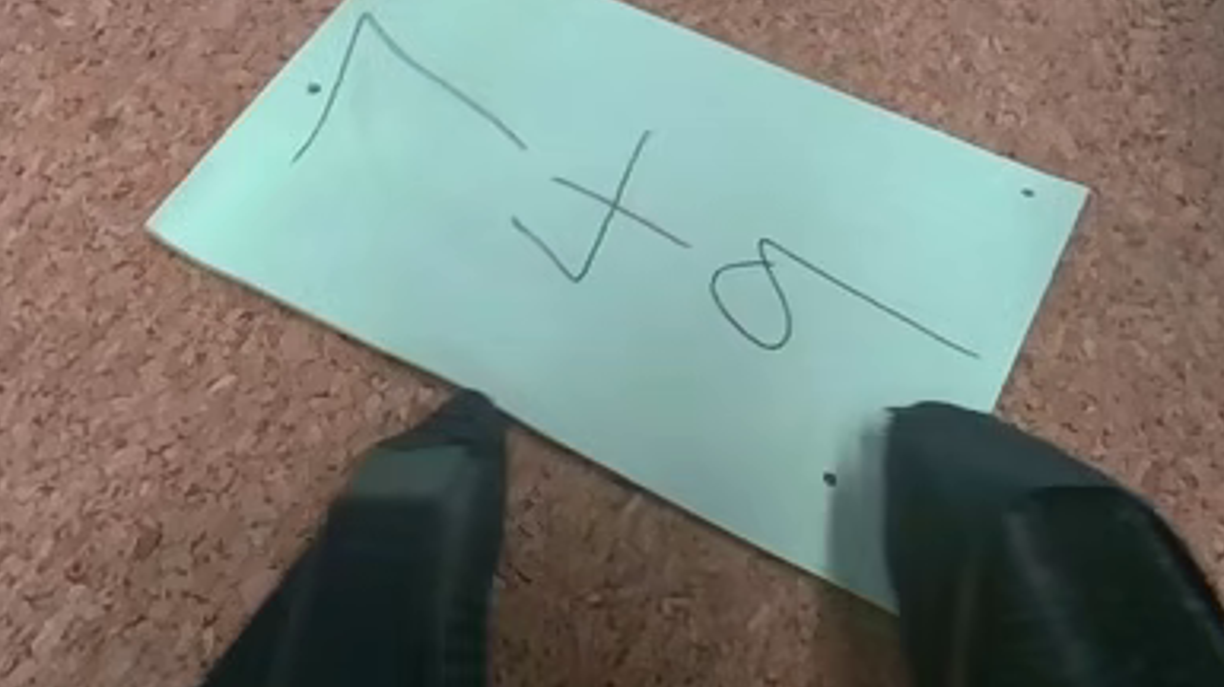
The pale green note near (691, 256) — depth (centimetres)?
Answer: 11.8
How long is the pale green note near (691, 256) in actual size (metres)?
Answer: 0.077
